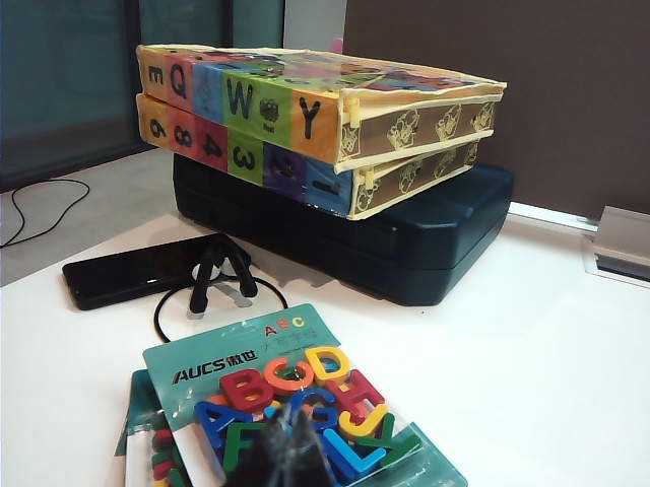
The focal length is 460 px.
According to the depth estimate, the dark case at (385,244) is 43 centimeters from the camera.
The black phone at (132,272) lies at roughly 43 centimeters from the camera.
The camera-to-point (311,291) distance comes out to 46 centimeters.
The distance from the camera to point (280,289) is 46 centimeters.
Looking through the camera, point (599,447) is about 31 centimeters away.
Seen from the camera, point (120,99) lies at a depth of 249 centimeters.
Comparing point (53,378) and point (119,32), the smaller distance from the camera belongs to point (53,378).
